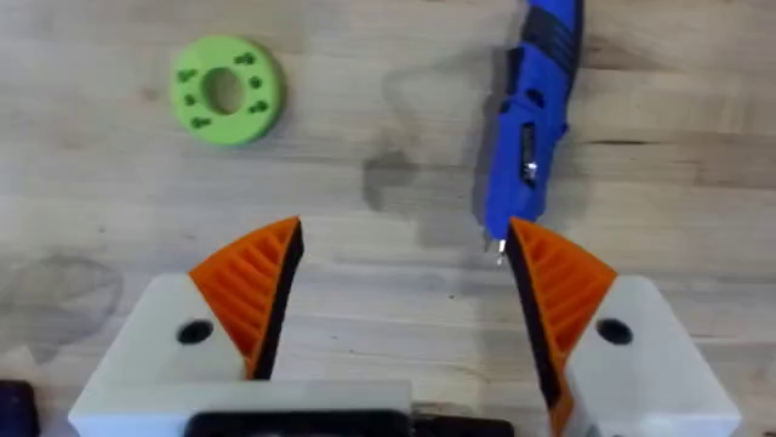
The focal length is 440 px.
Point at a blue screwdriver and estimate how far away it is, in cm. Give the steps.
Location: (532, 115)
Opposite edges: (499, 113), (566, 125)
Size in pixels = √((566 - 499)² + (125 - 113)²) = 68 px
True size ≈ 5.4 cm
Depth = focal length · true size / size in pixels = 440 · 5.4 / 68 = 34.9 cm
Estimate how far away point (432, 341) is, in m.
0.436
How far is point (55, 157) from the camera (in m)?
0.416
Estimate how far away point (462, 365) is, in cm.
44.0
